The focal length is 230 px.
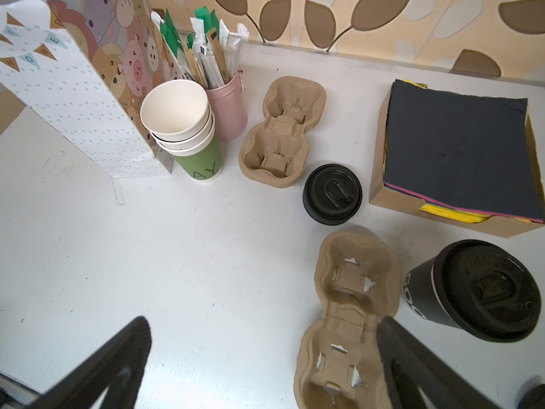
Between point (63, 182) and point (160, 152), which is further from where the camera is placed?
point (63, 182)

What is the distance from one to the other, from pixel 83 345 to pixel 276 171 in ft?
1.221

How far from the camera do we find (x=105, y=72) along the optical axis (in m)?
0.244

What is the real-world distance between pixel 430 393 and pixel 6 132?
760 millimetres

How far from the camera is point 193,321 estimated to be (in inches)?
12.84

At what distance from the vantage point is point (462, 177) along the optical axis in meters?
0.339

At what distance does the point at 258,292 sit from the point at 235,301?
3.5 cm

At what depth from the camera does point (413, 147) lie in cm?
35.7

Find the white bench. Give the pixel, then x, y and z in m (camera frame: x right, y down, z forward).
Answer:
[176,265], at (-0.150, 0.089, 0.356)

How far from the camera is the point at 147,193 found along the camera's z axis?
1.324 feet

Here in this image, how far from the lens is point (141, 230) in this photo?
377 mm

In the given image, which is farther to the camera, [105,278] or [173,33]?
[105,278]

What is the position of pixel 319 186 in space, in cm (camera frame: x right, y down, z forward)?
(7.2, -2.6, 35.7)

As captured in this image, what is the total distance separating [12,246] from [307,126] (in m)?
0.533

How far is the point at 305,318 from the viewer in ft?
1.074

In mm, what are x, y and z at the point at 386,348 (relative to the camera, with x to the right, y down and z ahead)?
(45, 53, 94)

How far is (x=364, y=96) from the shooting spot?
476mm

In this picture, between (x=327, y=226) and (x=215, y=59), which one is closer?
(x=215, y=59)

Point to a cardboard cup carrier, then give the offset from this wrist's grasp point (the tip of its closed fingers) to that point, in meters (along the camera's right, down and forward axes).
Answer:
(353, 283), offset (0.122, 0.059, 0.247)
